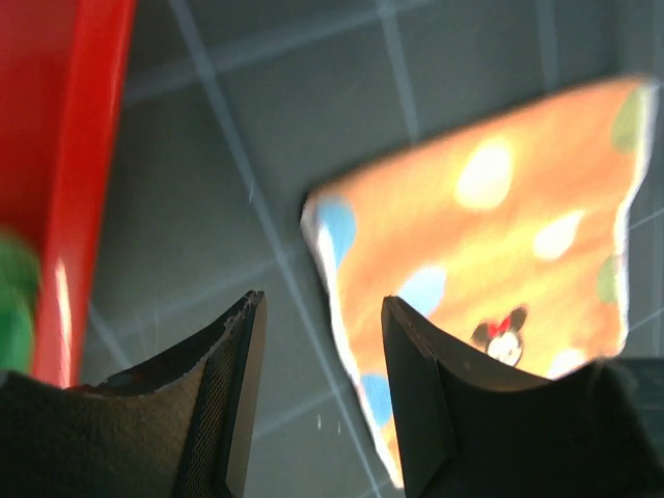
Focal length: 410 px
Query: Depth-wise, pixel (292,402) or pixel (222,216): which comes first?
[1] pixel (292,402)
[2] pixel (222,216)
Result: 2
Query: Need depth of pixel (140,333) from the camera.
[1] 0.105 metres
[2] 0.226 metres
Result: 2
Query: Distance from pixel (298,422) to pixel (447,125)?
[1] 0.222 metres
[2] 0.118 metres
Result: 1
